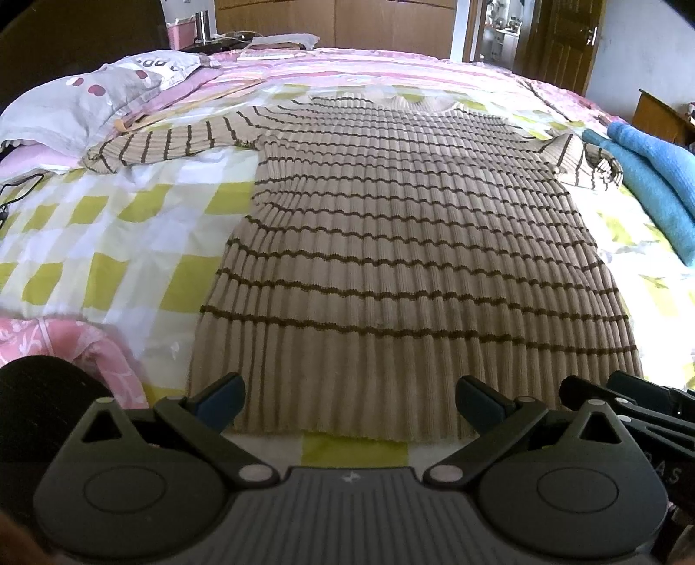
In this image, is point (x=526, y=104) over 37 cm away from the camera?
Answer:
yes
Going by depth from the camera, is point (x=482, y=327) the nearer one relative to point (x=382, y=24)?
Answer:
yes
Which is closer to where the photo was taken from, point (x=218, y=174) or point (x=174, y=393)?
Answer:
Point (x=174, y=393) is closer.
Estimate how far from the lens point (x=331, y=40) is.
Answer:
171.7 cm from the camera.
